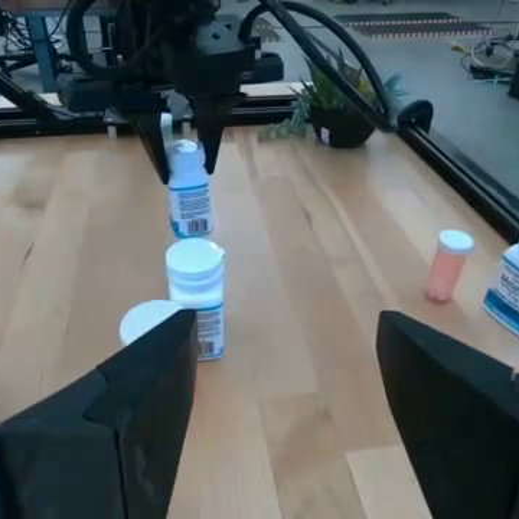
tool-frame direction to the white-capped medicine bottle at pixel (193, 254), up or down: down
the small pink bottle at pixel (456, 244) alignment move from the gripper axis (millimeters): 159 right, then 63 down
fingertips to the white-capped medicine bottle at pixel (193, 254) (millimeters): 218
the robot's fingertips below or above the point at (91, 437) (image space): above
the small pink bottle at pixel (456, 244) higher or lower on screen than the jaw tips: higher
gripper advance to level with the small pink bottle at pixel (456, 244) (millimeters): 257
